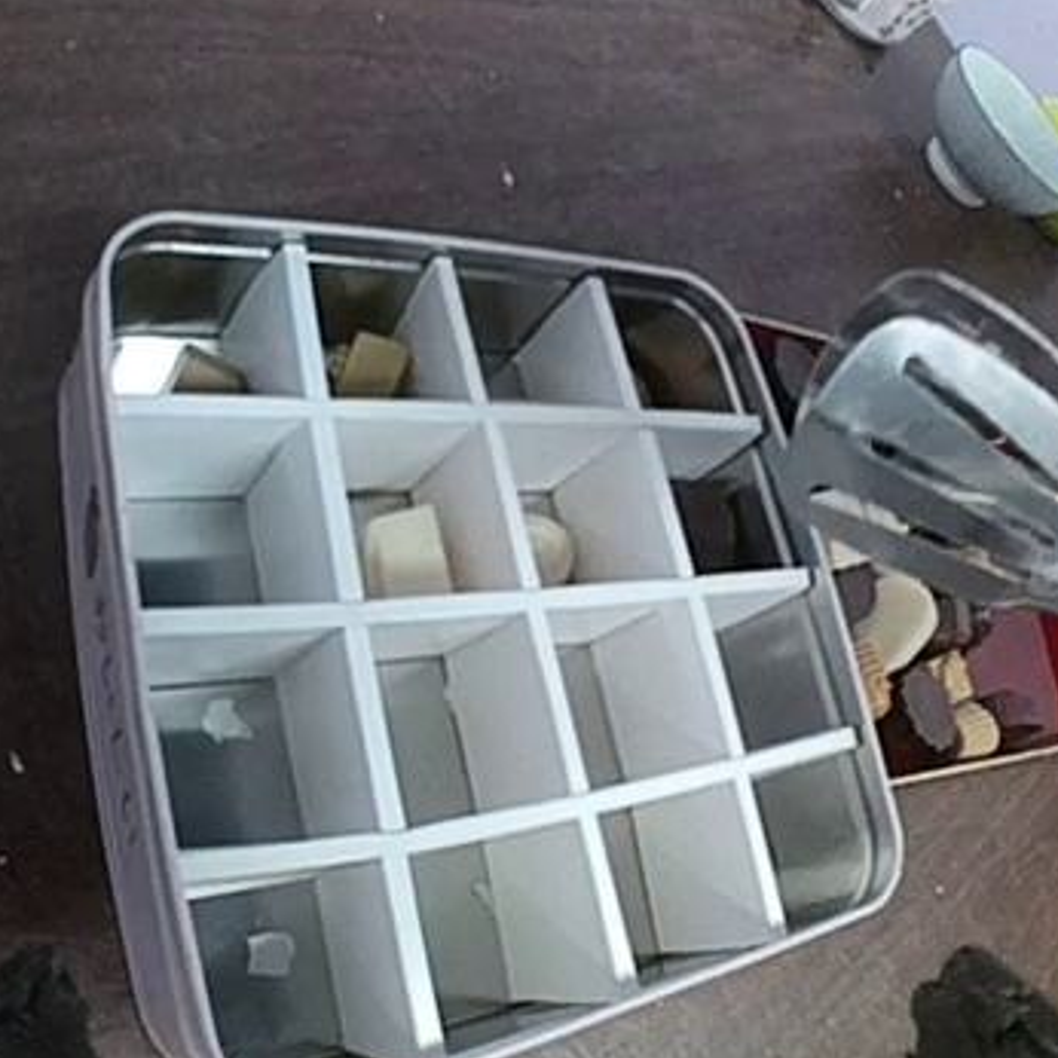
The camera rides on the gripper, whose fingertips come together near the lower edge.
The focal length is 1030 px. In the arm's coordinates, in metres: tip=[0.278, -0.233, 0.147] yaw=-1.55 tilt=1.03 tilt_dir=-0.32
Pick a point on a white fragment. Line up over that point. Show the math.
White fragment: at (273, 952)
Spot straight below the gripper: (203, 1002)
Gap right in the picture ~ 0.014 m
Gap up in the picture ~ 0.013 m
Picture right, in the arm's axes = (cos(yaw), sin(yaw)) = (cos(-1.55), sin(-1.55)) = (0.021, -1.000)
Picture up, in the arm's axes = (-sin(yaw), cos(yaw)) = (1.000, 0.021)
Move = gap right * picture right + gap up * picture up = 0.014 * (0.021, -1.000) + 0.013 * (1.000, 0.021) = (0.013, -0.014) m
Goal = tip + move = (0.278, -0.233) + (0.013, -0.014) = (0.291, -0.247) m
Length of the move = sqrt(0.013**2 + (-0.014)**2) = 0.019 m
Already lined up (within 0.02 m)? 0.019 < 0.02, so yes
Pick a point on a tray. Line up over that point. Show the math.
Tray: at (423, 836)
Spot straight below the gripper: (203, 1002)
Gap right in the picture ~ 0.029 m
Gap up in the picture ~ 0.034 m
Picture right, in the arm's axes = (cos(yaw), sin(yaw)) = (cos(-1.55), sin(-1.55)) = (0.021, -1.000)
Picture up, in the arm's axes = (-sin(yaw), cos(yaw)) = (1.000, 0.021)
Move = gap right * picture right + gap up * picture up = 0.029 * (0.021, -1.000) + 0.034 * (1.000, 0.021) = (0.035, -0.028) m
Goal = tip + move = (0.278, -0.233) + (0.035, -0.028) = (0.313, -0.261) m
Length of the move = sqrt(0.035**2 + (-0.028)**2) = 0.045 m
Already lined up (within 0.02 m)? 0.045 >= 0.02, so no
